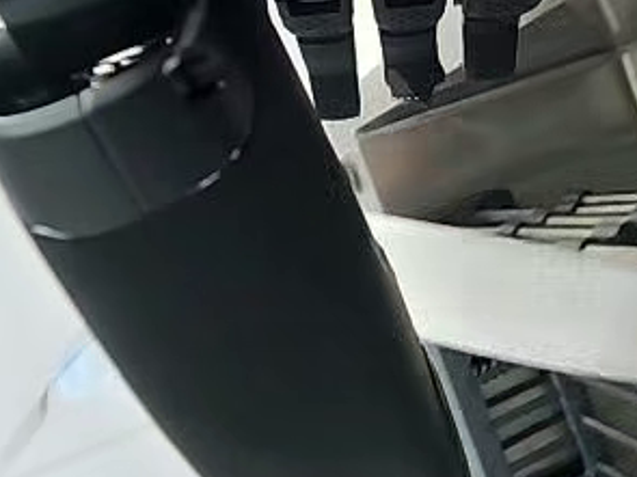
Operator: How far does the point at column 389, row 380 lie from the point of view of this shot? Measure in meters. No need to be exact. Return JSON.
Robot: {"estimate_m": 0.07}
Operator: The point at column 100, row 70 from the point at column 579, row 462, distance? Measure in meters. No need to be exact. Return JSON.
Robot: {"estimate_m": 0.40}
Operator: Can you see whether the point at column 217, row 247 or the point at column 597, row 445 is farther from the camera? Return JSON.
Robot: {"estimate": "point at column 597, row 445"}
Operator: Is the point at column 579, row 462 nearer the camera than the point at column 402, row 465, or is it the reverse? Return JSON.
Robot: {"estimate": "point at column 402, row 465"}
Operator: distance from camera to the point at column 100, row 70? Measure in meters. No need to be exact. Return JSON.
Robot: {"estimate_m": 0.06}
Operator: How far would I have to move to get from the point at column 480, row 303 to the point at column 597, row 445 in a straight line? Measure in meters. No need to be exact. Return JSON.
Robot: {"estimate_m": 0.28}
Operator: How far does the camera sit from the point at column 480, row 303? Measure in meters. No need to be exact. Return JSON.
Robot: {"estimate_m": 0.16}
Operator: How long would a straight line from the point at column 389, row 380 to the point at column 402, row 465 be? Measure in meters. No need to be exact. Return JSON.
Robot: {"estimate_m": 0.01}
